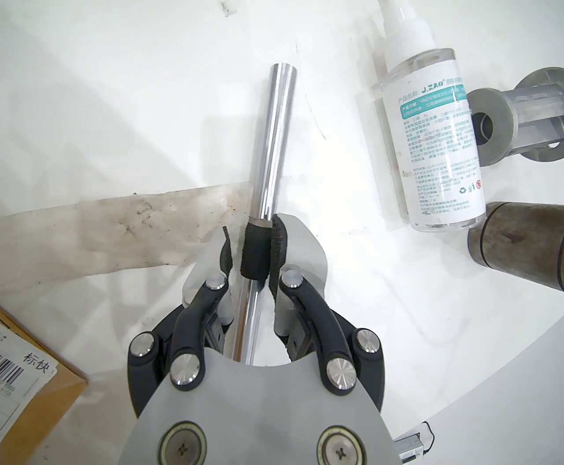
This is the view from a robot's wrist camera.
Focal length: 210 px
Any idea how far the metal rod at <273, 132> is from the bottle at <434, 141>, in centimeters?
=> ~9 cm
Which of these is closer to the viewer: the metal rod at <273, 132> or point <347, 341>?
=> Point <347, 341>, by the look of it.
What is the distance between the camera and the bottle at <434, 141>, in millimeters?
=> Somewhere near 104 mm.
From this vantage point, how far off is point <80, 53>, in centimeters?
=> Looks like 12 cm.
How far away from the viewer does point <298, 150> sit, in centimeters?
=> It's about 14 cm away.
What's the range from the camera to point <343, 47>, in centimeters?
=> Somewhere near 13 cm.
